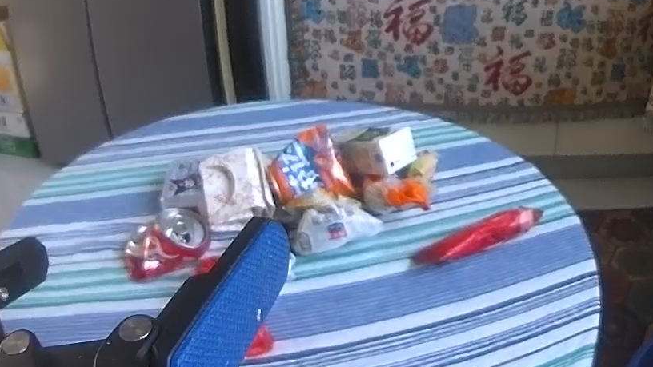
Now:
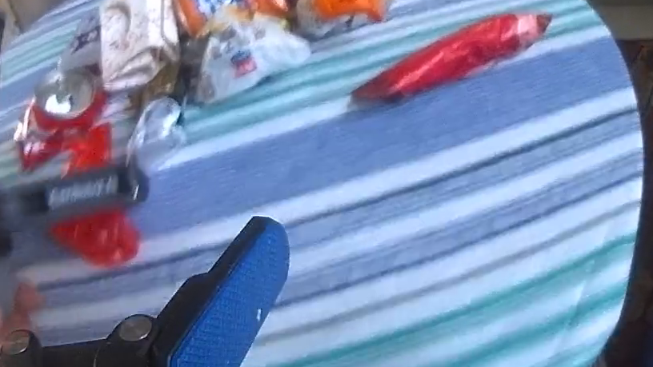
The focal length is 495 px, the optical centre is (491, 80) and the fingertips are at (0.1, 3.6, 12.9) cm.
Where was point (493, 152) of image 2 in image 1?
[507, 297]
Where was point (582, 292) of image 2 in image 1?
out of view
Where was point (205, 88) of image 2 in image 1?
[303, 243]
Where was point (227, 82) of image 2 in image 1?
[323, 242]
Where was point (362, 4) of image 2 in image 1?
[419, 199]
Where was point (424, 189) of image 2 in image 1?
[465, 319]
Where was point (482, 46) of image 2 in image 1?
[498, 231]
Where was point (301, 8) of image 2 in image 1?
[369, 194]
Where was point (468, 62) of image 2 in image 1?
[488, 241]
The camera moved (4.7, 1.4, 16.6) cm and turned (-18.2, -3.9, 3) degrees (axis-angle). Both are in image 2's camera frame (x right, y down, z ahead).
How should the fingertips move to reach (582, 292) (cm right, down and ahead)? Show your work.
Same point in image 1: out of view, so can't triangulate
Depth by eye ≈ 19.4 cm
Right of the camera ≈ 3.9 cm
Down from the camera ≈ 9.0 cm
From the fingertips = (right, down, depth) - fingertips = (3.9, 9.0, 19.4) - (0.1, 3.6, 12.9) = (3.8, 5.4, 6.5) cm
Between the fingers? no
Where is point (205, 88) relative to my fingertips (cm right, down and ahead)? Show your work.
Same point in image 1: (303, 243)
Lens distortion: too large to triangulate
Depth by eye ≈ 28.1 cm
Right of the camera ≈ -18.5 cm
Down from the camera ≈ 0.5 cm
From the fingertips = (right, down, depth) - fingertips = (-18.5, 0.5, 28.1) - (0.1, 3.6, 12.9) = (-18.6, -3.1, 15.2) cm
Between the fingers? no
